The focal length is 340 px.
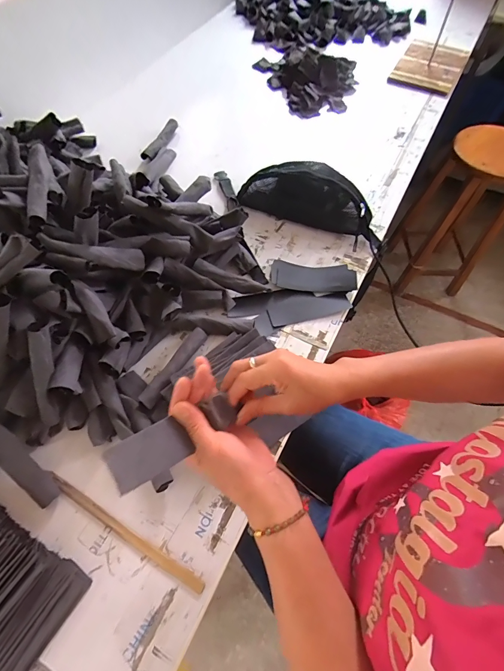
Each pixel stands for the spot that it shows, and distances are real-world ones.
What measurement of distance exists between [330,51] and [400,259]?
3.014ft

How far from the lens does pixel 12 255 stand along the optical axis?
392 millimetres

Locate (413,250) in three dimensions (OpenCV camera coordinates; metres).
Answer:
(0.807, -0.427, 1.681)

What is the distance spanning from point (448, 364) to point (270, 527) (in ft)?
0.875

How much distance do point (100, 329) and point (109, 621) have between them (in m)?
0.364

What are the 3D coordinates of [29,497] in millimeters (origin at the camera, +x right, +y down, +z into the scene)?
(-309, 225, 467)

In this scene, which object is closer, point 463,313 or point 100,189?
point 100,189

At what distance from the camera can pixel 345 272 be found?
64.5 centimetres

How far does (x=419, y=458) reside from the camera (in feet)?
1.348

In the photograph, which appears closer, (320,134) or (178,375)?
(178,375)

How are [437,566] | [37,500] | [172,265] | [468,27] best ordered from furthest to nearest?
1. [468,27]
2. [172,265]
3. [37,500]
4. [437,566]

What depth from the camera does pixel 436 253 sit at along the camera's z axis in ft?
4.812

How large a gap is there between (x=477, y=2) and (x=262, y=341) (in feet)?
4.529

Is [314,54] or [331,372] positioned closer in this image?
[331,372]

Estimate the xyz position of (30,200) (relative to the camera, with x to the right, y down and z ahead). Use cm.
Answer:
(-30.7, -18.7, 46.7)

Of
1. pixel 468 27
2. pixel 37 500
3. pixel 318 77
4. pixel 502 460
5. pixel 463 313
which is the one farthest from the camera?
pixel 463 313

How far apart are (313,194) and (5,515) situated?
0.752m

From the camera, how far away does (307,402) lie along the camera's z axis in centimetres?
35.3

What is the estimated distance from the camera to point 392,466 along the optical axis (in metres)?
0.427

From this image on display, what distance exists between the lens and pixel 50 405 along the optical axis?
1.522ft

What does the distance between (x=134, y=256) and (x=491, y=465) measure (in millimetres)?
517

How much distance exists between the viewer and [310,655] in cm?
28.4

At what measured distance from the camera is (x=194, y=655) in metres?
0.953
